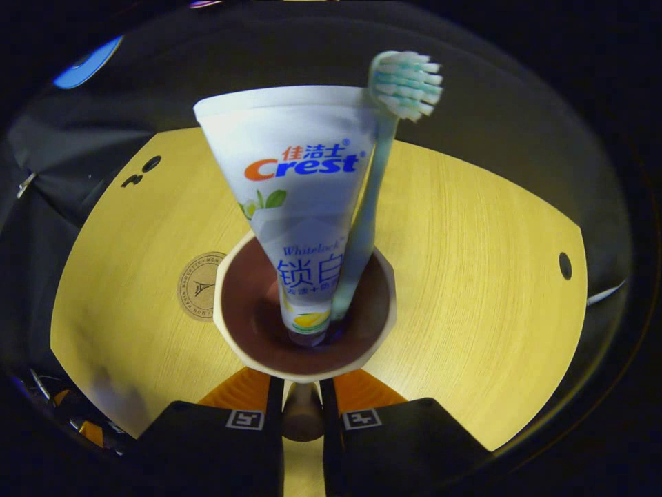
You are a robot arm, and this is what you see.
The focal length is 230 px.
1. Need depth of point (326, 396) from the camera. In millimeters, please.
79 millimeters.
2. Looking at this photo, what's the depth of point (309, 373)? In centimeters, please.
7.7 centimeters.
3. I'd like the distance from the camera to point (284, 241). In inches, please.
2.5 inches.
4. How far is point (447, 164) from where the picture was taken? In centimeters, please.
30.2 centimeters.
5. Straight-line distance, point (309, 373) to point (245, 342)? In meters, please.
0.031 meters.
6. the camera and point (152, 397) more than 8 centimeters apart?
Yes.
